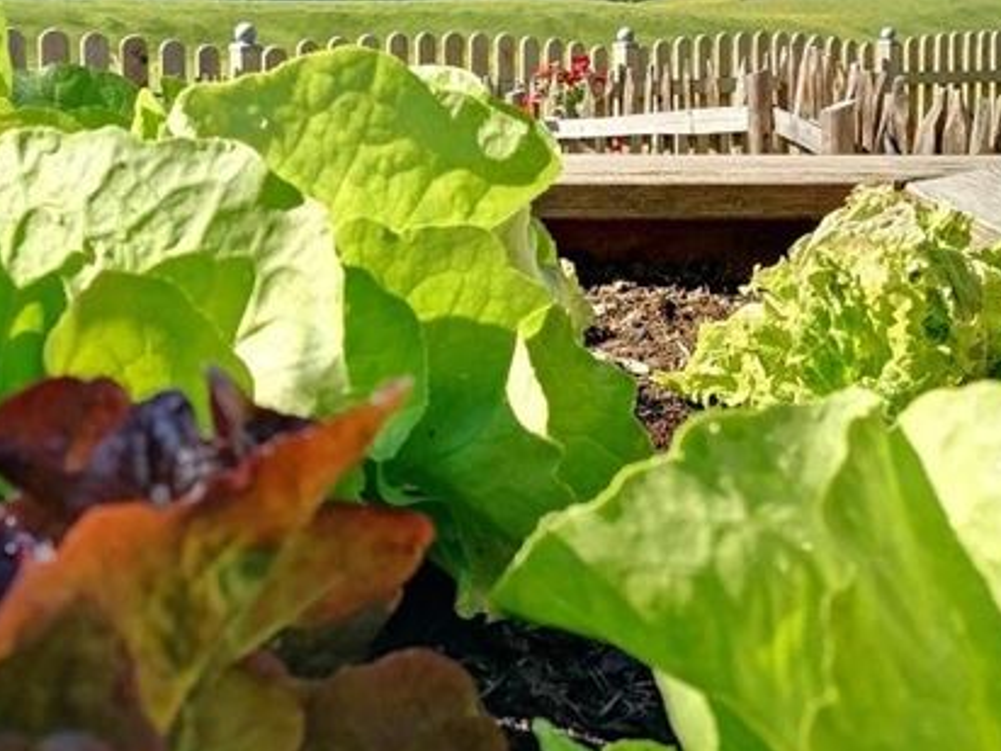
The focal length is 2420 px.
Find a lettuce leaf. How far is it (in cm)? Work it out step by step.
Location: (443, 288)
Edge pixels: (326, 54), (550, 506)
Span in the image = sqrt((550 - 326)**2 + (506 - 54)**2) = 504 px
Real span ~ 18.1 cm
Depth = focal length * real span / span in the image = 2420 * 18.1 / 504 = 86.9 cm
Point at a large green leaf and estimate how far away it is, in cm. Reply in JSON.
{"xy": [802, 620], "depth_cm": 66.3}
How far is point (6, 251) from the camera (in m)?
0.775
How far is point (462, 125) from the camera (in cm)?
89.1
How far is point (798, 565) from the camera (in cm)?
66.3
